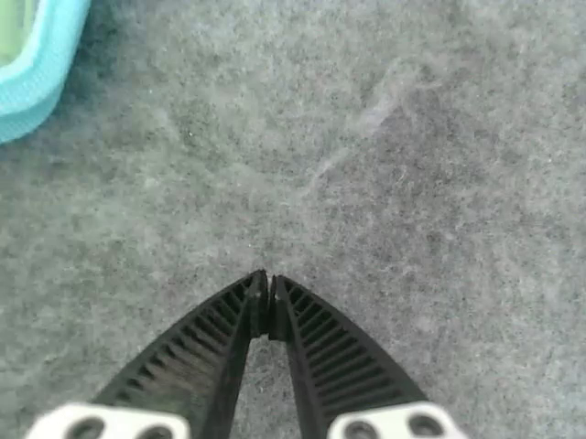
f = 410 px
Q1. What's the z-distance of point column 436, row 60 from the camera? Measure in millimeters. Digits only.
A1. 158

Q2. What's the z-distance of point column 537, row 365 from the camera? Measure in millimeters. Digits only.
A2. 155

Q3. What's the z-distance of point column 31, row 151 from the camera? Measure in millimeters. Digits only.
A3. 136

